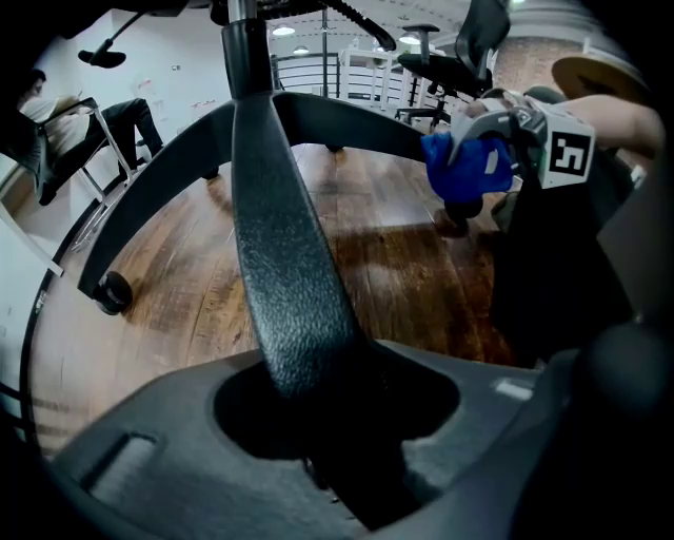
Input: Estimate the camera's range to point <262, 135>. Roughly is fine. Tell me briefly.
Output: Seen from the camera, point <262, 135> lies at a depth of 4in.
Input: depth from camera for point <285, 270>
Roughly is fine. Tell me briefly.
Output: The depth of point <285, 270> is 2in.
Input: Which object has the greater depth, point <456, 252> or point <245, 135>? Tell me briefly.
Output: Of point <456, 252> and point <245, 135>, the one with the larger depth is point <456, 252>.
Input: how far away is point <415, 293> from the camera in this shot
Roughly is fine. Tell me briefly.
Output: Point <415, 293> is at a depth of 7in.
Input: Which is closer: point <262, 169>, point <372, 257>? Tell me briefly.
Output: Between point <372, 257> and point <262, 169>, the nearer to the camera turns out to be point <262, 169>.
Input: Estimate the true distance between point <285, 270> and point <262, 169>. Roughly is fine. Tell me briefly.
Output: Going straight from point <285, 270> to point <262, 169> covers 3in.
